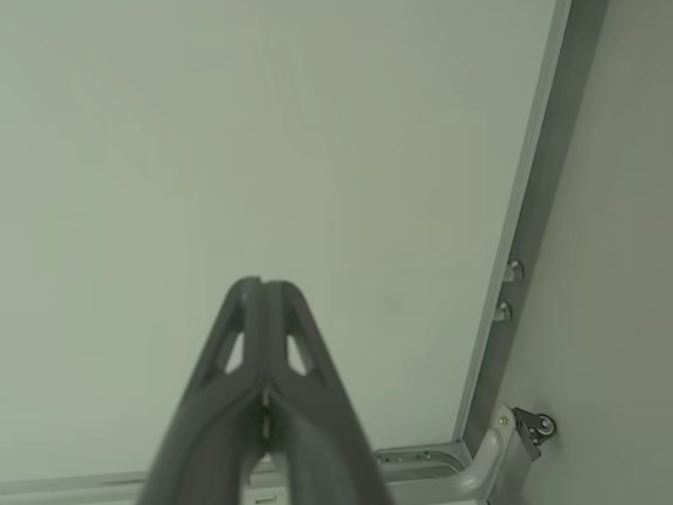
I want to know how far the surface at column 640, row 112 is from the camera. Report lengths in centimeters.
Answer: 77.8 centimeters.
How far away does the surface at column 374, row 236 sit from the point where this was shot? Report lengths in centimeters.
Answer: 92.0 centimeters.
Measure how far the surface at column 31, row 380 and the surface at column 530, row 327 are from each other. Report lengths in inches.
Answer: 34.0 inches.
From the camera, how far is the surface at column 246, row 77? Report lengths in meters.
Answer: 0.756 meters.
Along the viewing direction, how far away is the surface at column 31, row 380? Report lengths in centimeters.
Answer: 94.1 centimeters.
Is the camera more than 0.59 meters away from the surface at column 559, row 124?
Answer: Yep.
